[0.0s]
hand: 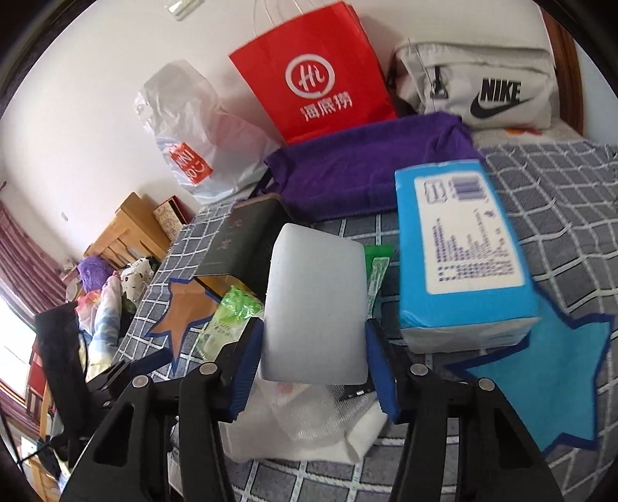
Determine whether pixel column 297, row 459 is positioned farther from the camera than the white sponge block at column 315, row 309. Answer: Yes
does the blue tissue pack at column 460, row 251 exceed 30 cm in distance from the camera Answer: No
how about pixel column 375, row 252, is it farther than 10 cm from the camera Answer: Yes
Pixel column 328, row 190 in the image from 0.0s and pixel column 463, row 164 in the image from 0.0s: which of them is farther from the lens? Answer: I'd go with pixel column 328, row 190 in the image from 0.0s.
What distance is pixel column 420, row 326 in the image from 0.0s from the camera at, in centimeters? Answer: The depth is 11.9 cm.
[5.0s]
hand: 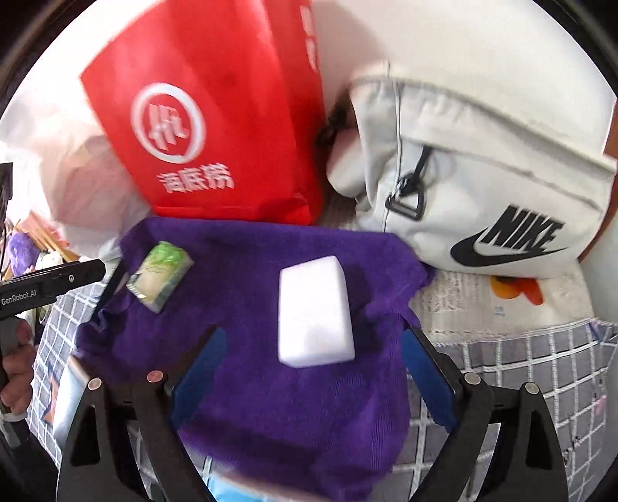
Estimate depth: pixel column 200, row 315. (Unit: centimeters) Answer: About 21.4 cm from the camera.
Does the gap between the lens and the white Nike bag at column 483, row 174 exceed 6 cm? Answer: Yes
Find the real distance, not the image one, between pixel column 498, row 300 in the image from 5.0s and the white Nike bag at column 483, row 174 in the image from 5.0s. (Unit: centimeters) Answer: 13.4 cm
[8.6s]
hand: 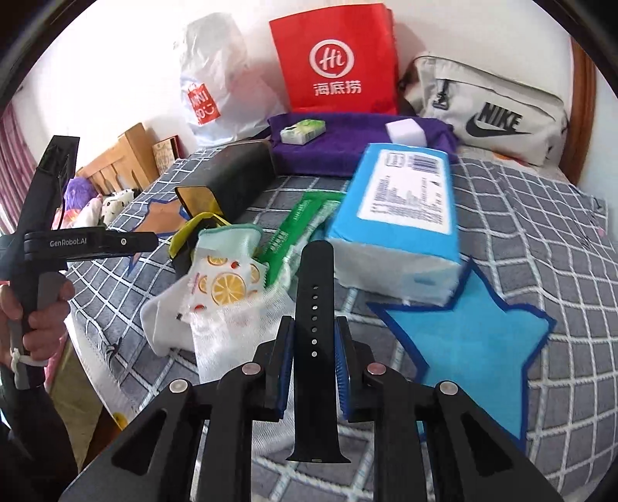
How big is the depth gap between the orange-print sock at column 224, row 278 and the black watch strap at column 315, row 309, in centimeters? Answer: Approximately 6.1 cm.
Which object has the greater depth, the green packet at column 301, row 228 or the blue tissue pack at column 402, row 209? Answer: The green packet is more distant.
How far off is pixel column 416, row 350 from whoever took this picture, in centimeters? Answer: Somewhere near 14.3 cm.
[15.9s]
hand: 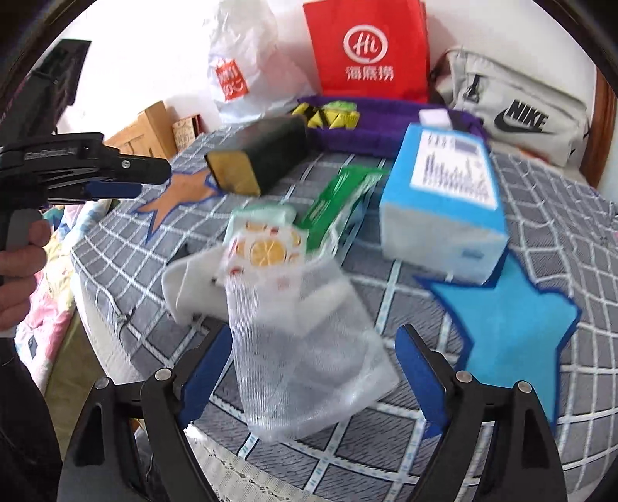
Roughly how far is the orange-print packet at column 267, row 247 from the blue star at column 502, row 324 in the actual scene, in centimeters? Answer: Around 18.1 cm, point to point.
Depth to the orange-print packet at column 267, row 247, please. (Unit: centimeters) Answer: Depth: 17.2 cm.
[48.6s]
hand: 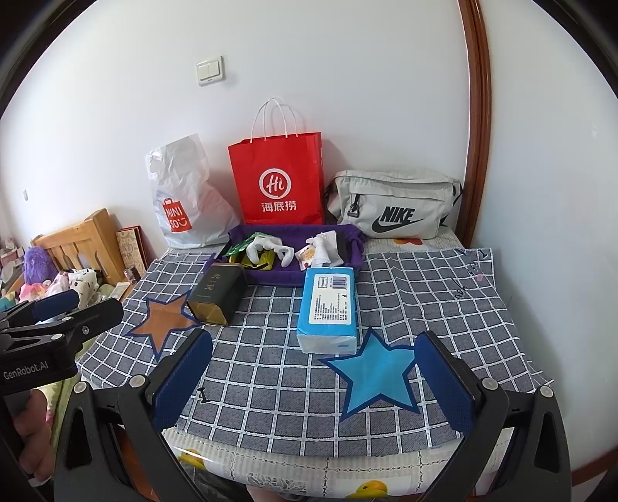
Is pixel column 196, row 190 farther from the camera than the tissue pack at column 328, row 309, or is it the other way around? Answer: Pixel column 196, row 190, I'd say.
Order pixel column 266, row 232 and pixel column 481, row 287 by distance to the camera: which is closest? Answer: Pixel column 481, row 287 is in front.
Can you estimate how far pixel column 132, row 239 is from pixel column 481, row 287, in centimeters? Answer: That's roughly 124.1 cm.
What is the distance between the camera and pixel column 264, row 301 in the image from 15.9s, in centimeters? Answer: Pixel column 264, row 301 in the image from 15.9s sits about 14.9 cm away.
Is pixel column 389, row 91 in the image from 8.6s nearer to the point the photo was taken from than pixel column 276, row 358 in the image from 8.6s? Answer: No
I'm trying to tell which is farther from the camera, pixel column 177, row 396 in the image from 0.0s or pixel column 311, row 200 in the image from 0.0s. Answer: I think pixel column 311, row 200 in the image from 0.0s.
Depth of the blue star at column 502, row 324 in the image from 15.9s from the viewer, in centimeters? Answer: 12.3 cm, roughly.
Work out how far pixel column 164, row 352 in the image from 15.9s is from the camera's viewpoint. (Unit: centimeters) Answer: Roughly 15.3 cm.
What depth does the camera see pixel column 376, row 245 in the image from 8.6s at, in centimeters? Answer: It's roughly 14.2 cm from the lens.
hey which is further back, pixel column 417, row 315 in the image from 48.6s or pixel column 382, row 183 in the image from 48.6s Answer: The farther one is pixel column 382, row 183 in the image from 48.6s.
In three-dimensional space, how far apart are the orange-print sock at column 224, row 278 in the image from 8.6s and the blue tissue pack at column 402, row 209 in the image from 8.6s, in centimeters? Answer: Close to 14.5 cm.
